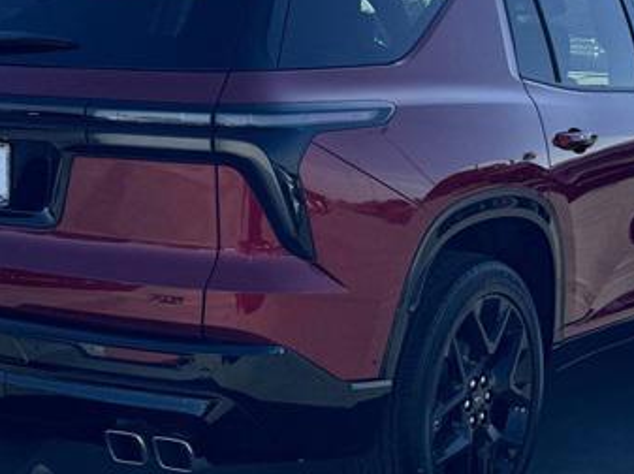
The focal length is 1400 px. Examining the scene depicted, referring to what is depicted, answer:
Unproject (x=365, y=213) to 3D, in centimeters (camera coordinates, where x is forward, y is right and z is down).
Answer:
(353, 12, -6)

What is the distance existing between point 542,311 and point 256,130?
1556mm

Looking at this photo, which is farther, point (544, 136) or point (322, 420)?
point (544, 136)

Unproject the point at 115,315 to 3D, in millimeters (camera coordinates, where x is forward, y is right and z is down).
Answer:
(3389, -486, 188)

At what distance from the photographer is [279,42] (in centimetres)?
344

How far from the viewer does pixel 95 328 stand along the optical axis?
3.41 metres

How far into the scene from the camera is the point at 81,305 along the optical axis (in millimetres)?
3414

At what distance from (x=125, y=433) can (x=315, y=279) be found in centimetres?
59

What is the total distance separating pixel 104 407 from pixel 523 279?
5.37 ft

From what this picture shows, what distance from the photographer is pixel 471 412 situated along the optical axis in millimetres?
4152

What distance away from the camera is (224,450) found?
345 centimetres

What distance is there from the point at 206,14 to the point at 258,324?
0.78 meters

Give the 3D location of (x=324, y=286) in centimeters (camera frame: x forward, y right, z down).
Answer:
(344, 2, 12)

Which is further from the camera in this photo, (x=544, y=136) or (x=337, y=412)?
(x=544, y=136)

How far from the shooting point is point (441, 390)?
4.01 m

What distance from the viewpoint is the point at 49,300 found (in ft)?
11.3

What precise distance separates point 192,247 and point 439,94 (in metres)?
0.92

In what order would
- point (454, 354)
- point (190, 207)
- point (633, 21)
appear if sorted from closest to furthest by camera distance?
point (190, 207), point (454, 354), point (633, 21)

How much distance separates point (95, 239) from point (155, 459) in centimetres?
56

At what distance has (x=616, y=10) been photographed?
513 centimetres

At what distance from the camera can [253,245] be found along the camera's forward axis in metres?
3.35

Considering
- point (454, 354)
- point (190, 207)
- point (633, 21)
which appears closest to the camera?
point (190, 207)

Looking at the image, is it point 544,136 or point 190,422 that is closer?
point 190,422
